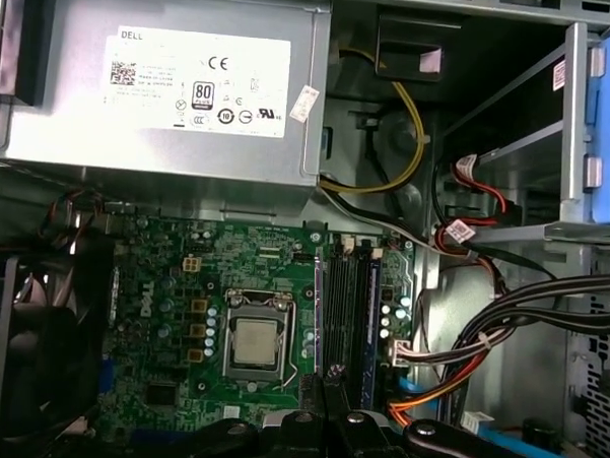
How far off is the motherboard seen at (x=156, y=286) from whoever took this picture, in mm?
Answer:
302
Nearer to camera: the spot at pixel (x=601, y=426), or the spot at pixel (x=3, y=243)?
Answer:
spot at pixel (x=3, y=243)
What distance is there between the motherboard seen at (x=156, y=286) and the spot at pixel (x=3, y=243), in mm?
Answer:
126
